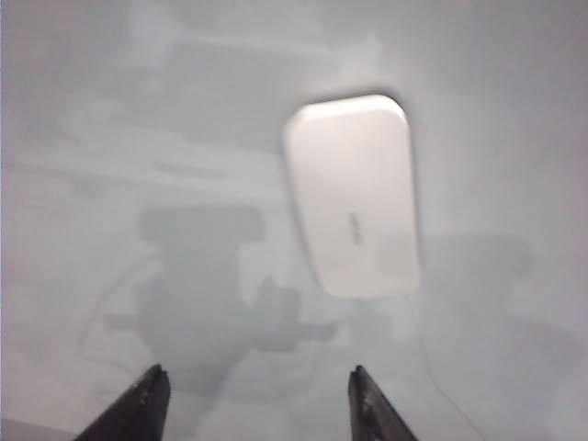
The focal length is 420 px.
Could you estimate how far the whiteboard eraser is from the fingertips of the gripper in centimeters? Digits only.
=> 14.8
